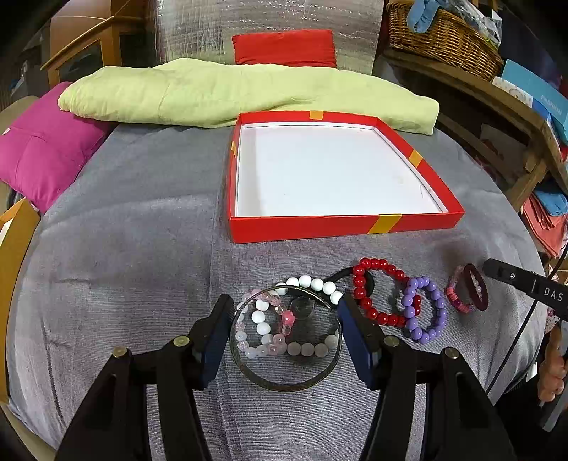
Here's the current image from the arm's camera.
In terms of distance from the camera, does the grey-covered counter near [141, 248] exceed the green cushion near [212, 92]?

Nope.

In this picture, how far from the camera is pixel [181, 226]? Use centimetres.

20.3 centimeters.

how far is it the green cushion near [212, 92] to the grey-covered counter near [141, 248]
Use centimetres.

31.4 centimeters.

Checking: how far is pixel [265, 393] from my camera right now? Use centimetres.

12.2 centimeters.

